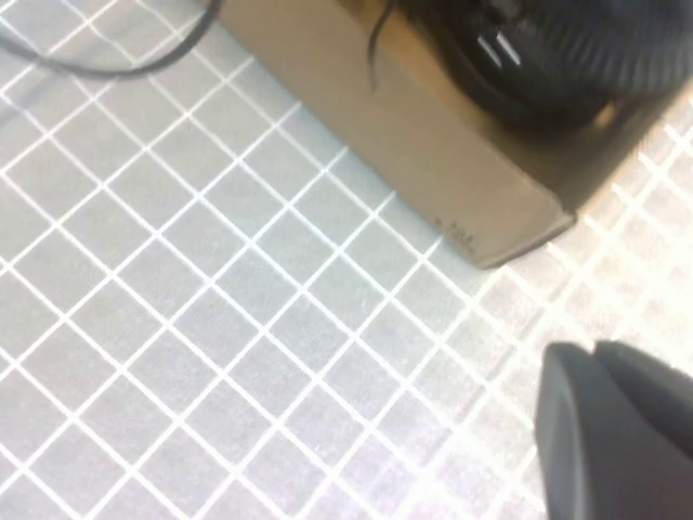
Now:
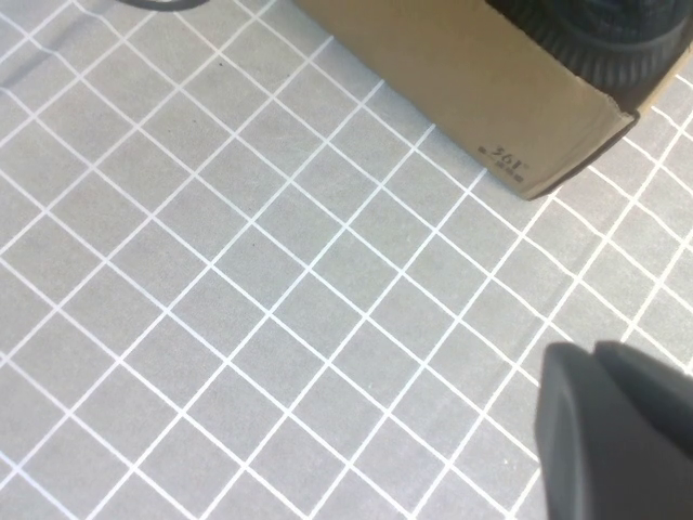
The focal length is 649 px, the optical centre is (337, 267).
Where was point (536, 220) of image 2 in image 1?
[487, 290]
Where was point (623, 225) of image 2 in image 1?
[570, 298]
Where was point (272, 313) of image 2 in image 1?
[226, 373]
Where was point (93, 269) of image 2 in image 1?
[52, 326]
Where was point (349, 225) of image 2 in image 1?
[306, 289]
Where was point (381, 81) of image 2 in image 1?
[345, 148]
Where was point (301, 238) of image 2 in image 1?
[258, 301]
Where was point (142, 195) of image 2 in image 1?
[104, 253]
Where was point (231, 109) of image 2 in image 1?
[196, 171]
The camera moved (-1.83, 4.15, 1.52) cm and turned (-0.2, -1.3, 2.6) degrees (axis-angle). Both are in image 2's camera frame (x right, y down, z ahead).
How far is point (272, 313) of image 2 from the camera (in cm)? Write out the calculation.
Same point in image 1: (226, 373)
Lens distortion: small
Corrected for the turn = (226, 373) rotated by (0.2, 1.3, -2.6) degrees = (246, 375)
Shift in y = 375 - 313 = 62 px
Pixels from centre = 375 - 267 = 108 px
Depth = (focal length * move down - pixels from centre * move ahead) / shift = (649 * 4.15 - 108 * 1.52) / 62 = (2693.35 - 164.16) / 62 = 2529.19 / 62 = 40.8 cm
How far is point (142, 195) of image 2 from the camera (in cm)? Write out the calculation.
Same point in image 1: (104, 253)
Lens distortion: small
Corrected for the turn = (104, 253) rotated by (0.2, 1.3, -2.6) degrees = (120, 261)
Shift in y = 261 - 195 = 66 px
Pixels from centre = 261 - 267 = -6 px
Depth = (focal length * move down - pixels from centre * move ahead) / shift = (649 * 4.15 - (-6) * 1.52) / 66 = (2693.35 - (-9.12)) / 66 = 2702.47 / 66 = 40.9 cm
